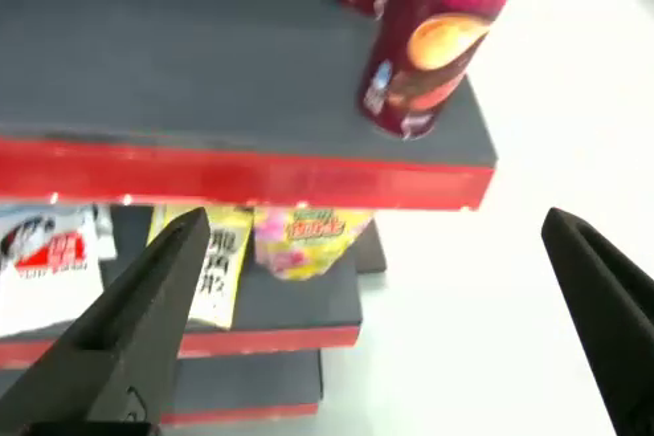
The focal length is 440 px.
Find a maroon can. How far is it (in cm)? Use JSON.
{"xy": [434, 31], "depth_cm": 23.9}
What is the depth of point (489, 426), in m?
1.147
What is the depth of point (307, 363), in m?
1.030
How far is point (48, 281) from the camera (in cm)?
58.5
